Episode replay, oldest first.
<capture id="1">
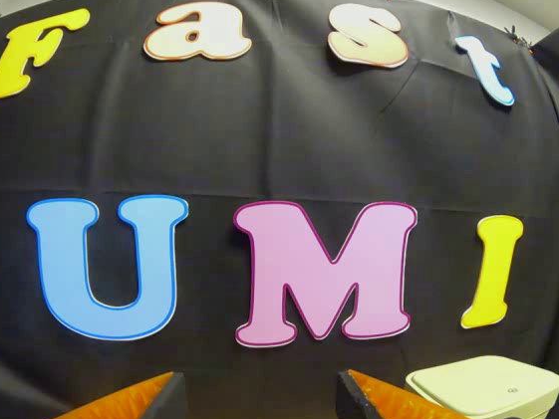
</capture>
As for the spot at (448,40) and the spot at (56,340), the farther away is the spot at (448,40).
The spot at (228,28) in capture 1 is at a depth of 61 centimeters.
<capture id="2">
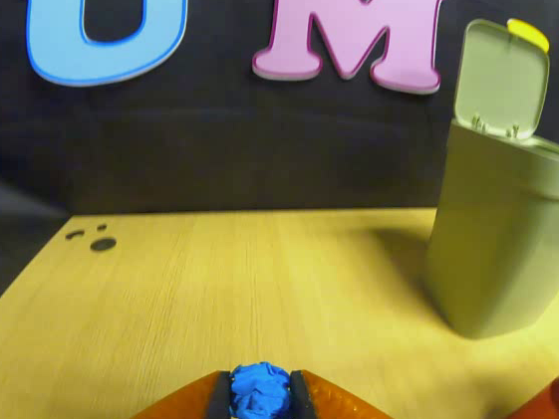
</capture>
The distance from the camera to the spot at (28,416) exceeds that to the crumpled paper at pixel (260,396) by 8 centimeters.
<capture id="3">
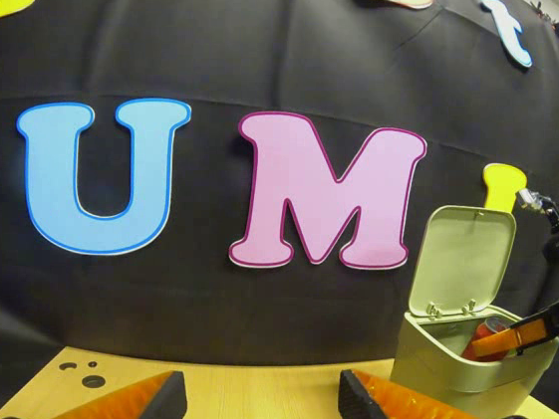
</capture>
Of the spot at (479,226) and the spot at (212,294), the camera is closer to the spot at (479,226).
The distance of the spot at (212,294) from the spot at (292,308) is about 16 centimeters.
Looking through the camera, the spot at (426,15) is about 55 centimeters away.
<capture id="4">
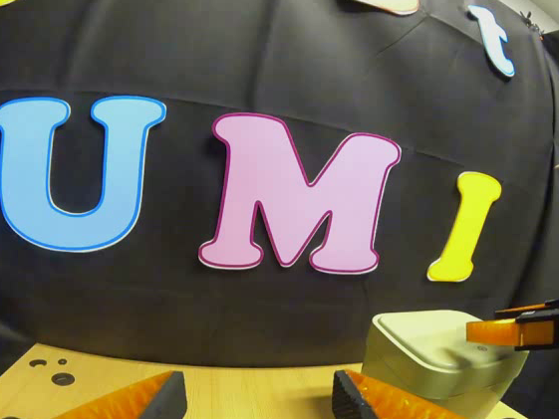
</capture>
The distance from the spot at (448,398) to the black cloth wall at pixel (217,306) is 46 centimeters.
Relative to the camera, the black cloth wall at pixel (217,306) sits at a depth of 59 centimeters.
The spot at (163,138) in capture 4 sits 51 centimeters from the camera.
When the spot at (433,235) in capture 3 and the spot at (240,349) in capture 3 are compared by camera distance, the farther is the spot at (240,349) in capture 3.
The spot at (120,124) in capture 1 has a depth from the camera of 56 centimeters.
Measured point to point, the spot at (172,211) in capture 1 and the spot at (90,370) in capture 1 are 44 centimeters apart.
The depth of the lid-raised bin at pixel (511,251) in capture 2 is 30 centimeters.
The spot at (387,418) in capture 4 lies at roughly 9 centimeters from the camera.
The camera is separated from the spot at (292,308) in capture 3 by 61 centimeters.
